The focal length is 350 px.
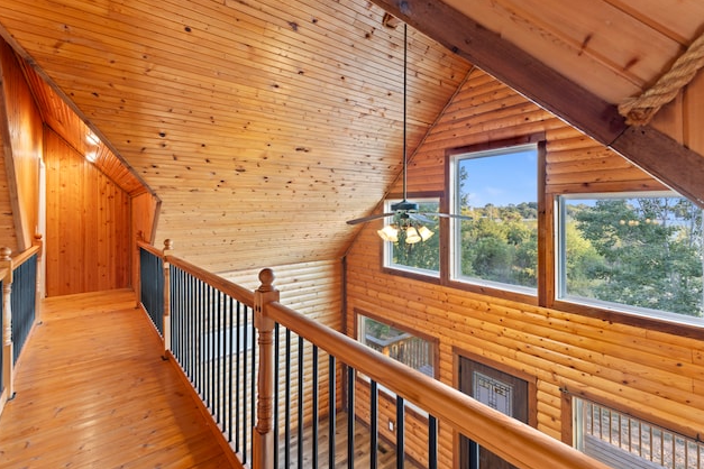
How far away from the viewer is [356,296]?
6.23 metres

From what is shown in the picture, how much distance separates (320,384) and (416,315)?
2.39 m

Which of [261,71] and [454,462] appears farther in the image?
[454,462]

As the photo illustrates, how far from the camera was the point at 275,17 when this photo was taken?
9.39 feet

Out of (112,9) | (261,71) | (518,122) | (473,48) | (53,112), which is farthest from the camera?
(53,112)

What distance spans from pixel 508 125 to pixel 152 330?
15.0 ft

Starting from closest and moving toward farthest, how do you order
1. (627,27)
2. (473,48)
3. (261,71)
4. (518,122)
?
(627,27) < (473,48) < (261,71) < (518,122)

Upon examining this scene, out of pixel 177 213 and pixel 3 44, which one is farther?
pixel 177 213

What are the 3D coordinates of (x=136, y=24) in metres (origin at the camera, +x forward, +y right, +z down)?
(2.55, -1.57, -1.53)

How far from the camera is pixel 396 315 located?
5401 millimetres

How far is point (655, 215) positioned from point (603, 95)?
3.19 meters

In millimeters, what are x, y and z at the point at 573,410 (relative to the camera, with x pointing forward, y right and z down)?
(3508, 2234, 1775)

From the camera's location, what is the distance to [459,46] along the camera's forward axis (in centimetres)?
87

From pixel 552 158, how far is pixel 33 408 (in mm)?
4788

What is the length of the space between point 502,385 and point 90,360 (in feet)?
13.9

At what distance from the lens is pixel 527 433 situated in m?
0.64

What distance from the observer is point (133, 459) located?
1.87 metres

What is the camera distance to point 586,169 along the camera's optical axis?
3356 millimetres

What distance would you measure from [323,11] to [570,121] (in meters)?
2.83

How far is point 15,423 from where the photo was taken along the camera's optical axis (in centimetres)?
214

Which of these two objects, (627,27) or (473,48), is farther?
(473,48)

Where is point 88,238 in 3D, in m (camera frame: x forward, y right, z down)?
(6.05, -4.56, 0.07)

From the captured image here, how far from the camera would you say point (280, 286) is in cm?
587
